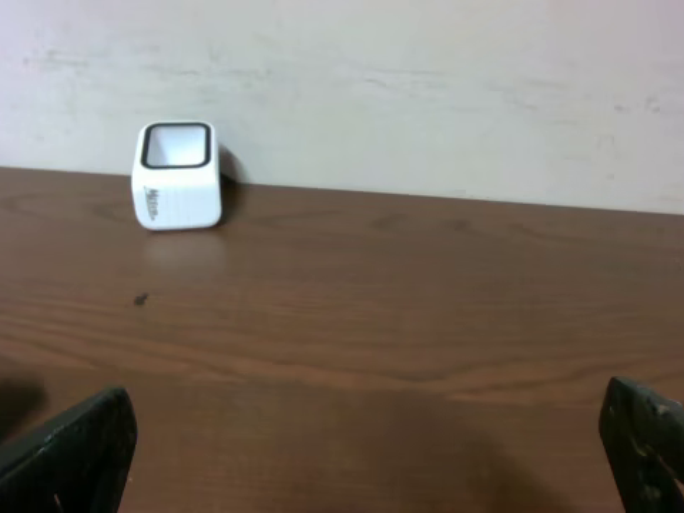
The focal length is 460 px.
What's the range from the camera to the spot at column 624, row 34, in inches? Digits only.
19.3
Which is farther from the spot the photo was taken from, the spot at column 46, row 151 or the spot at column 3, row 213?
spot at column 46, row 151
How far into the scene is the spot at column 153, row 356, counting from the camera, in inches? Digits only.
13.5
Determine whether the spot at column 455, row 267 or the spot at column 362, row 364 is closer to the camera.
spot at column 362, row 364
Tell me the distance from the viewpoint to the spot at column 185, row 99. Measure in inches. Digits only.
22.9
